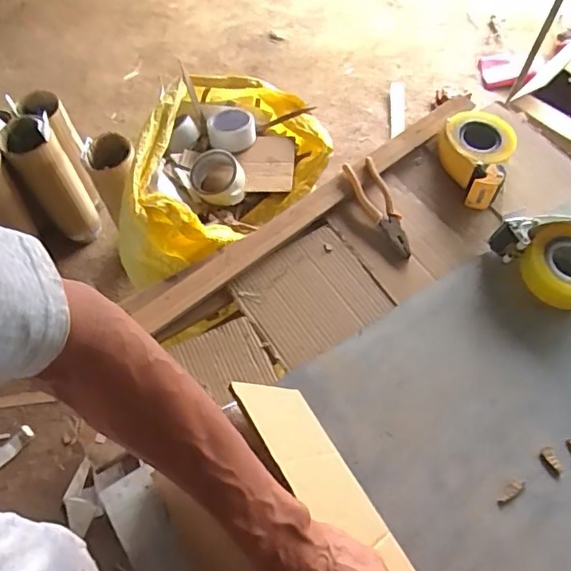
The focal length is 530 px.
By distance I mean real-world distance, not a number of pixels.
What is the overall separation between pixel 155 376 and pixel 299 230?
517mm

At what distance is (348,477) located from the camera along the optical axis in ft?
2.12

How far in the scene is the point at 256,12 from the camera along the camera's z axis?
2383 mm

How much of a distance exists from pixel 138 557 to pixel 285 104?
2.697 ft

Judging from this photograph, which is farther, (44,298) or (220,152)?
(220,152)

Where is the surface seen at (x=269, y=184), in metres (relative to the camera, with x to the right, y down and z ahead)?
(-0.028, -0.181, 0.958)

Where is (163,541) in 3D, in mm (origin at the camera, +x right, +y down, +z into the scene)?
(-149, 311, 650)

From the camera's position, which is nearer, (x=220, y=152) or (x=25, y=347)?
(x=25, y=347)

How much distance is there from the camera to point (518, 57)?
82.48 inches

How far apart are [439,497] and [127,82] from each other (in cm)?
202.0

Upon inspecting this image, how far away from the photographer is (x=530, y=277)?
80.5 centimetres

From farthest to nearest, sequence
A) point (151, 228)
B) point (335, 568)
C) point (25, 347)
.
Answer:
point (151, 228) → point (335, 568) → point (25, 347)

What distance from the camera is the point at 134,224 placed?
3.010 feet

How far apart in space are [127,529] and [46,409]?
939mm

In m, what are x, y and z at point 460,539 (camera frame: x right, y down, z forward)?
(0.214, 0.310, 0.652)

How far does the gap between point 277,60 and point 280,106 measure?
128.6 centimetres

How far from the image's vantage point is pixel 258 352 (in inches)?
30.30

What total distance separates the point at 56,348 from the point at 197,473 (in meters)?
0.14

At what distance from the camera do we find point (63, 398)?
37.4cm

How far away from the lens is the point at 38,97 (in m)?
1.52

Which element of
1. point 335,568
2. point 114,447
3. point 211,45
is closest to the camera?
point 335,568

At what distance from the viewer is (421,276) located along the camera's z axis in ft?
2.75

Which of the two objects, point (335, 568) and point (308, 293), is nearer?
point (335, 568)
